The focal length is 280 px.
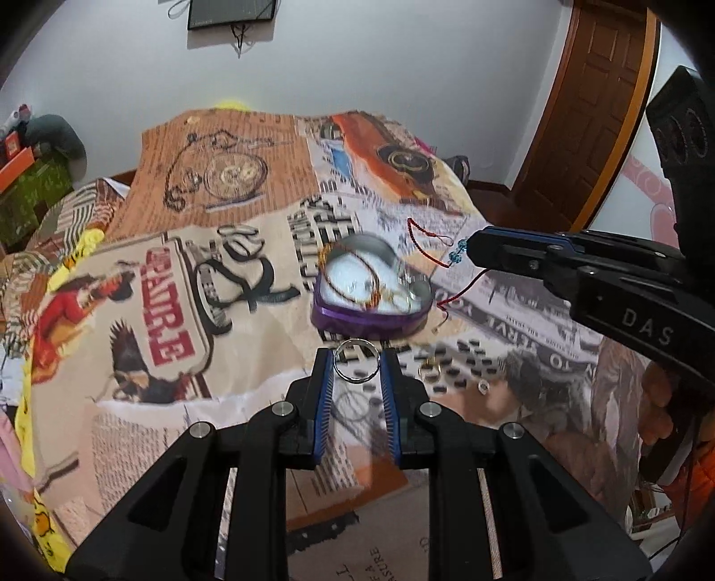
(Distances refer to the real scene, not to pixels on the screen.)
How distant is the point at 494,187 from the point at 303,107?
5.284ft

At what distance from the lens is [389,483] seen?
0.130m

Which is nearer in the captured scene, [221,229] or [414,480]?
[414,480]

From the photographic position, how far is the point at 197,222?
38.8cm

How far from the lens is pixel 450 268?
0.296 m

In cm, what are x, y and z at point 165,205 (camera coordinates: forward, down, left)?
(39.3, -15.1, 35.2)

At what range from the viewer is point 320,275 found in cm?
20.7

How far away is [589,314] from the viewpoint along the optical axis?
0.220 feet

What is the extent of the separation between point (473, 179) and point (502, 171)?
0.313 m

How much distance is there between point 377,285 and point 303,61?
1350mm

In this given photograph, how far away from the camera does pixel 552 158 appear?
1.445 m

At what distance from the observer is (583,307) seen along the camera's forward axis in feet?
0.225

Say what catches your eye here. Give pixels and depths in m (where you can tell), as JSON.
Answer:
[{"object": "purple heart-shaped tin", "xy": [342, 320], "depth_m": 0.199}, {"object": "silver ring", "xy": [358, 367]}, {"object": "wooden door", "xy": [595, 112]}, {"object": "bedspread", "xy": [188, 250]}]

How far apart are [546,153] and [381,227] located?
2.001 meters

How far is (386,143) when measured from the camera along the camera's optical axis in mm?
670

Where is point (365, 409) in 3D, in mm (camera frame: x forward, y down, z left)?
(167, 79, -5)

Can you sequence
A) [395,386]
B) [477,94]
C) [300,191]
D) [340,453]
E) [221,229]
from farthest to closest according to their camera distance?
1. [477,94]
2. [300,191]
3. [221,229]
4. [340,453]
5. [395,386]
